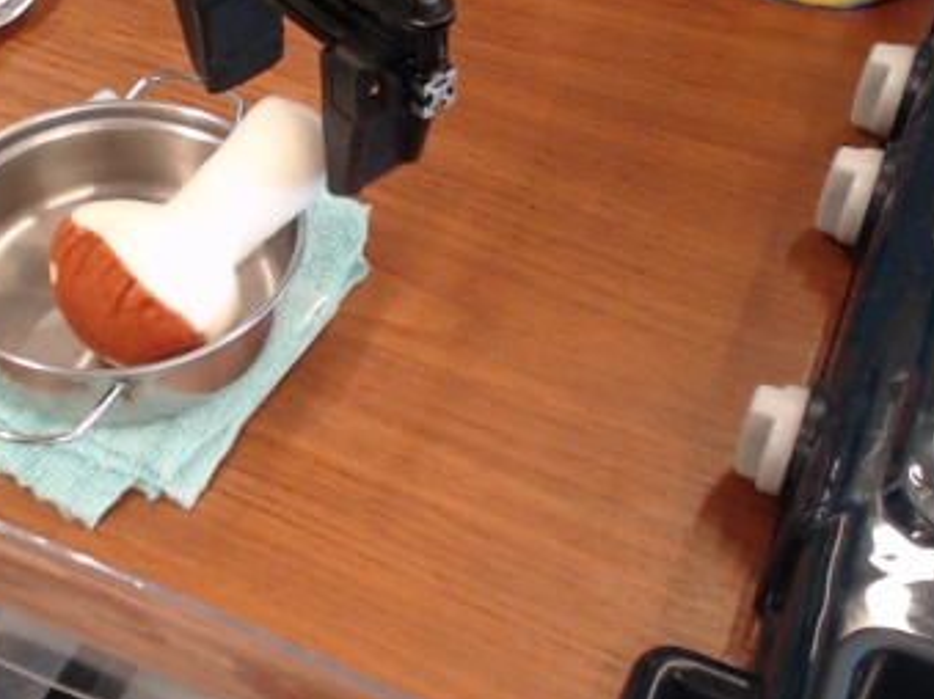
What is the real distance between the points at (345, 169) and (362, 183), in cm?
0.5
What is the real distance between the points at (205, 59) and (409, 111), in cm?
6.2
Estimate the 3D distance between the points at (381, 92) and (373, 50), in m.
0.011
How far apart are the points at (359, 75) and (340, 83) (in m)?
0.010
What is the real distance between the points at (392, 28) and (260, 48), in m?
0.079
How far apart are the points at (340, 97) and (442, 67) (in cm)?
2.6
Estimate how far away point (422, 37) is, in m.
0.373
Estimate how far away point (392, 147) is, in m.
0.418
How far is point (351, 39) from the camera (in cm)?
38.4
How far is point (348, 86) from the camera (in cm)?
38.6
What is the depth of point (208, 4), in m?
0.430
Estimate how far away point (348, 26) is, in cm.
39.3
